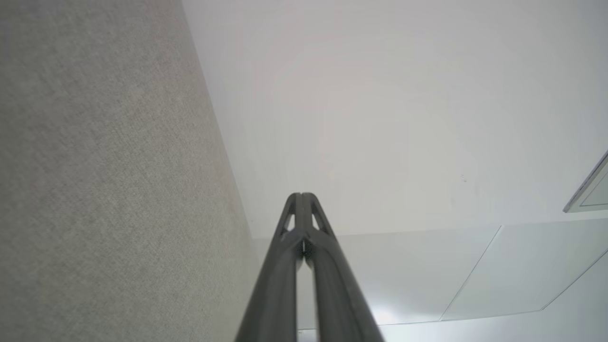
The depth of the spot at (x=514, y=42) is 43 cm.
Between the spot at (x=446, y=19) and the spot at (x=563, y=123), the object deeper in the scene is the spot at (x=563, y=123).
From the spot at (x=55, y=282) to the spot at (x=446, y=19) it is 61 cm.
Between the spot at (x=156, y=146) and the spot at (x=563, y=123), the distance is 81 cm.
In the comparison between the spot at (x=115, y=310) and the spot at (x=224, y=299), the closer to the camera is the spot at (x=115, y=310).
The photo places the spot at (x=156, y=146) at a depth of 22 cm.
